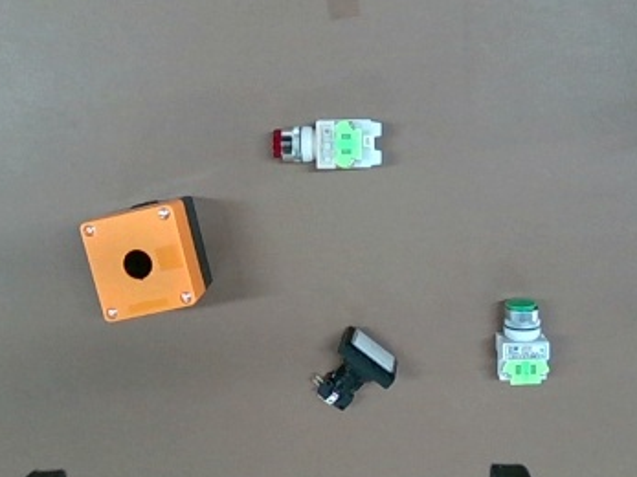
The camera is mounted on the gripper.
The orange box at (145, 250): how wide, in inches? 3.3 in
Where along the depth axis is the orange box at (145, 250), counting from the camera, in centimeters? 51.6 cm
